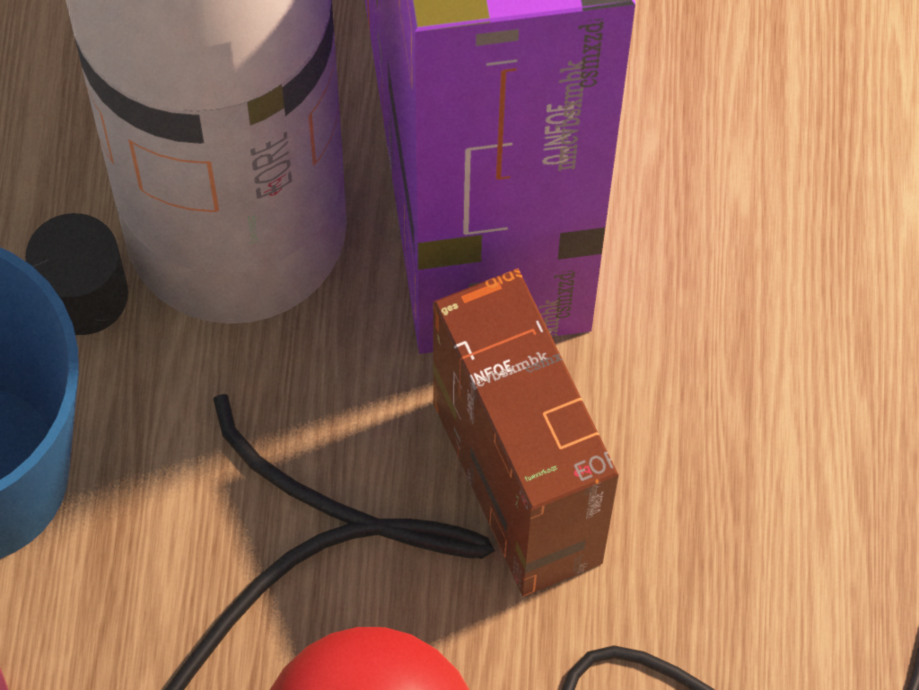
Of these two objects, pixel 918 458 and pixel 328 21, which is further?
pixel 918 458

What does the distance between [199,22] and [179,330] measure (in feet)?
0.640

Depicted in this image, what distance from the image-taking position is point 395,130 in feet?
2.821

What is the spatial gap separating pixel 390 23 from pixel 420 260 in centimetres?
7.4

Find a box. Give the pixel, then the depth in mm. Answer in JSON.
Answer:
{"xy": [521, 432], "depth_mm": 796}

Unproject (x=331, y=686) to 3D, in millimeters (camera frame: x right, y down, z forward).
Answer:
(-38, 100, 789)

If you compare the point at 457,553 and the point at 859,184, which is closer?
the point at 457,553

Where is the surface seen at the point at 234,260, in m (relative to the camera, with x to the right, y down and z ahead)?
(-0.072, -0.027, 0.855)

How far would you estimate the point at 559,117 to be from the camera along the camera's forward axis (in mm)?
755

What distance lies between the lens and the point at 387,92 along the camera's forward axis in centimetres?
87.8

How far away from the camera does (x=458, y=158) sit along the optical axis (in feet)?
2.523

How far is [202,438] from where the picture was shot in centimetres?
88.4

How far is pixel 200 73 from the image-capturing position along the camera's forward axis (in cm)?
74.3

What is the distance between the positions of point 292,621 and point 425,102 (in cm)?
20.3

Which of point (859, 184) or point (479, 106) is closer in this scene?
point (479, 106)

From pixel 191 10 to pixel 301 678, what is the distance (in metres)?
0.204

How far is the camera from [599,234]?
0.830 meters

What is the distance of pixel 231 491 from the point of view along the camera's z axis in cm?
87.7
